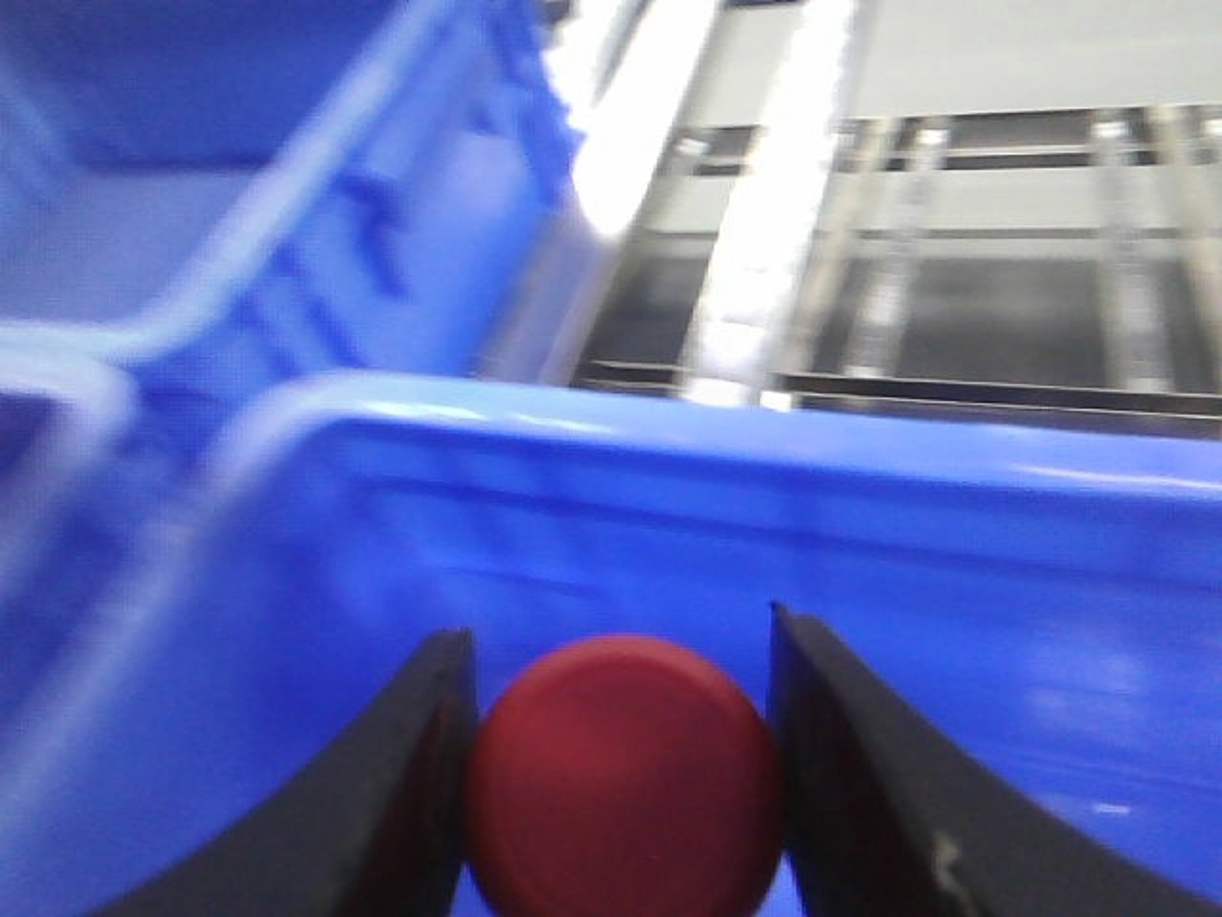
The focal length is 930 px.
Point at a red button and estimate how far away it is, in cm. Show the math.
Pixel: (625, 772)
Opposite edges: (468, 776), (779, 776)
Apparent span = 779 − 468 = 311 px
Real span ≈ 3.3 cm
Distance = focal length × real span / apparent span = 930 × 3.3 / 311 = 9.9 cm
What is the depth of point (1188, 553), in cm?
17.2
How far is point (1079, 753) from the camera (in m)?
0.252
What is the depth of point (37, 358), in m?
0.268
